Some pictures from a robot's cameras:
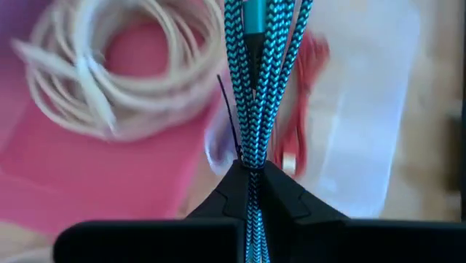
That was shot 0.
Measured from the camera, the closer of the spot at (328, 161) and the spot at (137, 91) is the spot at (137, 91).
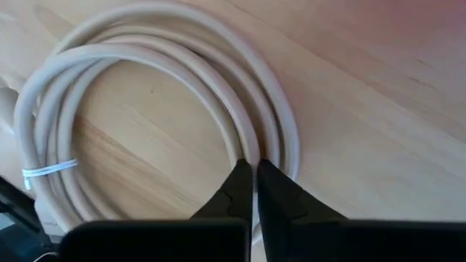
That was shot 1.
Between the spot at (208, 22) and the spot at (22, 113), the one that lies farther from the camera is the spot at (22, 113).
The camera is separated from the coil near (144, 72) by twelve centimetres.
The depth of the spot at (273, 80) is ten centimetres.
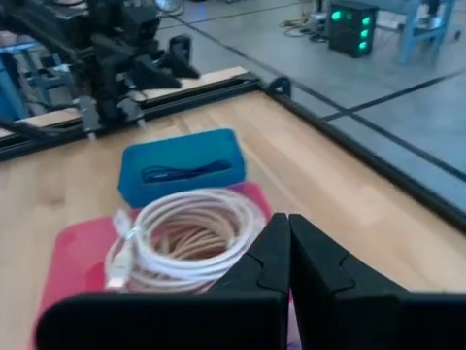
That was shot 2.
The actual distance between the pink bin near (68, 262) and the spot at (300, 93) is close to two hundred sixty-three centimetres.
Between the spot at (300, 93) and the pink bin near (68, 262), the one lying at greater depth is the spot at (300, 93).
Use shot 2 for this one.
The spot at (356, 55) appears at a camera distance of three hundred thirty centimetres.
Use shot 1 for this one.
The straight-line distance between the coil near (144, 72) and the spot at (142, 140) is four centimetres.
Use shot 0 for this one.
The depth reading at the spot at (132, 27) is twenty-five centimetres.
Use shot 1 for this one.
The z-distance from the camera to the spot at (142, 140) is thirteen centimetres.
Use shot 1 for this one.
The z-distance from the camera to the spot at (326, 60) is nine centimetres.
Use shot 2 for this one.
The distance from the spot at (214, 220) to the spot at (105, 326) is thirty-five centimetres.
